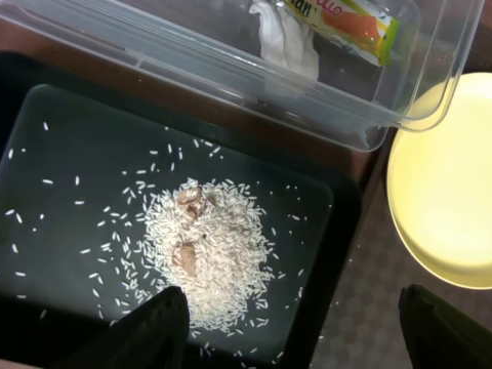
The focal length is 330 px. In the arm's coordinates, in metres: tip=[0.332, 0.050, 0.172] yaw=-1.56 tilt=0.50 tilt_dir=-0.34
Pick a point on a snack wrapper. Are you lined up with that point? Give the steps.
Snack wrapper: pixel (346, 21)
Going straight down, the gripper lands at: (249, 229)
Offset right in the picture ≈ 0.072 m
Offset up in the picture ≈ 0.164 m
Picture right, in the arm's axes = (cos(yaw), sin(yaw)) = (cos(-1.56), sin(-1.56)) = (0.011, -1.000)
Picture up, in the arm's axes = (-sin(yaw), cos(yaw)) = (1.000, 0.011)
Move = offset right × picture right + offset up × picture up = 0.072 × (0.011, -1.000) + 0.164 × (1.000, 0.011) = (0.165, -0.070) m
Target = tip + move = (0.332, 0.050) + (0.165, -0.070) = (0.497, -0.020) m
Distance to move = √(0.165² + (-0.070)²) = 0.179 m
Lined up (within 0.02 m)? 0.179 ≥ 0.02, so no
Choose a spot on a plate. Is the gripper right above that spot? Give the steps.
Plate: pixel (484, 170)
Going straight down, the gripper lands at: (249, 229)
Offset right in the picture ≈ 0.212 m
Offset up in the picture ≈ 0.052 m
Picture right, in the arm's axes = (cos(yaw), sin(yaw)) = (cos(-1.56), sin(-1.56)) = (0.011, -1.000)
Picture up, in the arm's axes = (-sin(yaw), cos(yaw)) = (1.000, 0.011)
Move = offset right × picture right + offset up × picture up = 0.212 × (0.011, -1.000) + 0.052 × (1.000, 0.011) = (0.054, -0.211) m
Target = tip + move = (0.332, 0.050) + (0.054, -0.211) = (0.386, -0.161) m
Distance to move = √(0.054² + (-0.211)²) = 0.218 m
Lined up (within 0.02 m)? 0.218 ≥ 0.02, so no
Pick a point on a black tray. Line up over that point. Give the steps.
Black tray: pixel (18, 93)
Going straight down, the gripper lands at: (249, 229)
Offset right in the picture ≈ -0.168 m
Offset up in the picture ≈ 0.100 m
Picture right, in the arm's axes = (cos(yaw), sin(yaw)) = (cos(-1.56), sin(-1.56)) = (0.011, -1.000)
Picture up, in the arm's axes = (-sin(yaw), cos(yaw)) = (1.000, 0.011)
Move = offset right × picture right + offset up × picture up = -0.168 × (0.011, -1.000) + 0.100 × (1.000, 0.011) = (0.098, 0.169) m
Target = tip + move = (0.332, 0.050) + (0.098, 0.169) = (0.430, 0.219) m
Distance to move = √(0.098² + 0.169²) = 0.195 m
Lined up already (within 0.02 m)? 0.195 ≥ 0.02, so no
